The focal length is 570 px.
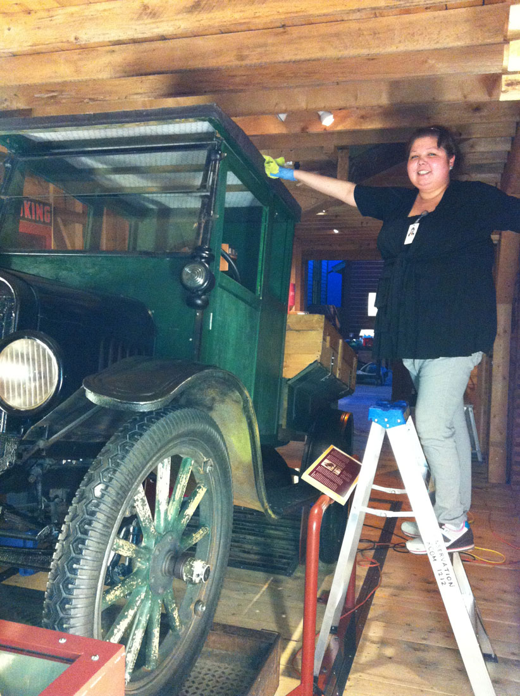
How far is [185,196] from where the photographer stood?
212 centimetres

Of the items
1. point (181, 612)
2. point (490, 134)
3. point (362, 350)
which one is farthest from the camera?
point (362, 350)

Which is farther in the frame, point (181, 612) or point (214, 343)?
point (214, 343)

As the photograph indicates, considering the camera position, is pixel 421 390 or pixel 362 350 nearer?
pixel 421 390

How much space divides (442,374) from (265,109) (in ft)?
8.51

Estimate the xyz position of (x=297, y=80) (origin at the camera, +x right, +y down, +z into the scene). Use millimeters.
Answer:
(217, -1573, 3354)

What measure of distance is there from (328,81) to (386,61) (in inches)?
13.3

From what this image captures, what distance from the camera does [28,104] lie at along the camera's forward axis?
13.0 ft

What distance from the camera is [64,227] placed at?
7.20 feet

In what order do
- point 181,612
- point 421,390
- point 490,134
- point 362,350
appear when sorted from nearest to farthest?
point 181,612, point 421,390, point 490,134, point 362,350

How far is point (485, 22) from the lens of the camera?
2.80 meters

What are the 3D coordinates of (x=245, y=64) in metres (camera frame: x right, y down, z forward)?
(-0.08, -1.58, 3.19)

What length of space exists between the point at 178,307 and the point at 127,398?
0.77 m

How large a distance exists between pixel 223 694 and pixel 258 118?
13.1ft

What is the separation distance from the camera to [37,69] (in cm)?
359

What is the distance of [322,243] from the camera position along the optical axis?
8.94 metres

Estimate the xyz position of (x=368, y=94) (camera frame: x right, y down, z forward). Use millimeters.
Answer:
(704, -1644, 3705)

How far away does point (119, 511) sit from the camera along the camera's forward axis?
51.7 inches

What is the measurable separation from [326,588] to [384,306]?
143cm

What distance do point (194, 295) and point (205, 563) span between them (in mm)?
847

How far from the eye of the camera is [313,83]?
3.35 meters

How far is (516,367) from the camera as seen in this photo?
5.05 metres

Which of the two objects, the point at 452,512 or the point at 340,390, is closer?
the point at 452,512
